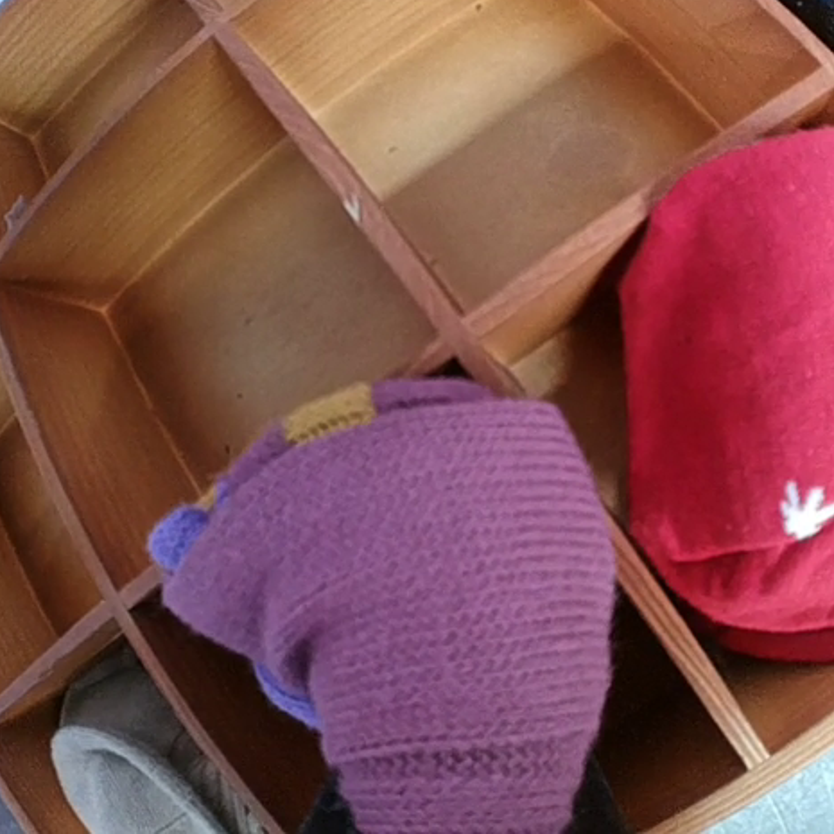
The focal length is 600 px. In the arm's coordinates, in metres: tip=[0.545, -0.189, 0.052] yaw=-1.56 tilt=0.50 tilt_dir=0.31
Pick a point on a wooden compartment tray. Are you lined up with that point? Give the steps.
Wooden compartment tray: pixel (185, 205)
Going straight down, the gripper lands at: (495, 651)
Error right in the image ~ -0.079 m
Error up in the image ~ 0.112 m
Image right, in the arm's axes = (cos(yaw), sin(yaw)) = (cos(-1.56), sin(-1.56)) = (0.011, -1.000)
Image up, in the arm's axes = (-sin(yaw), cos(yaw)) = (1.000, 0.011)
Move = error right * image right + error up * image up = -0.079 * (0.011, -1.000) + 0.112 * (1.000, 0.011) = (0.111, 0.080) m
Goal = tip + move = (0.545, -0.189) + (0.111, 0.080) = (0.656, -0.109) m
Distance to move = sqrt(0.111**2 + 0.080**2) = 0.137 m
Lined up (within 0.02 m)? 0.137 >= 0.02, so no
